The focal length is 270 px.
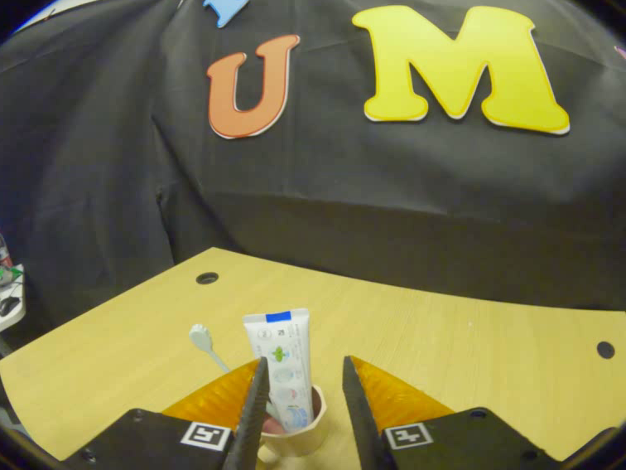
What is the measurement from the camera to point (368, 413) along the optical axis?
3.14 inches

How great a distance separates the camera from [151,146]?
80.5cm

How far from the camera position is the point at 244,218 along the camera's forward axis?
68.6 centimetres

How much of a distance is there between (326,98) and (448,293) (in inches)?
19.58

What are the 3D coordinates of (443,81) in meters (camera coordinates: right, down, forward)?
(0.212, -0.294, 0.342)

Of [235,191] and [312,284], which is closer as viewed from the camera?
[312,284]

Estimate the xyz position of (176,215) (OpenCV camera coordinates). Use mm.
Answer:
(-474, -86, 862)

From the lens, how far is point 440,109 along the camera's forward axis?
1.204ft

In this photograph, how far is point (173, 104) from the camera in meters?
0.721

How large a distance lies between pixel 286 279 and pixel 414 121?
0.439 m

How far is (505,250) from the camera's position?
379 mm

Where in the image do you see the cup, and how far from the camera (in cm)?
[300,438], 15.7 cm

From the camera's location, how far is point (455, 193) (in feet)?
1.305

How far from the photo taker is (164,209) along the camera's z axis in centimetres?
87.7

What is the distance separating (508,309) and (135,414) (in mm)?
561

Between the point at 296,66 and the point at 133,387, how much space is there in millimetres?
731

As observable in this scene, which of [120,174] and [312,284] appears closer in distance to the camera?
[312,284]

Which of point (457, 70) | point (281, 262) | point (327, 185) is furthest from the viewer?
point (281, 262)
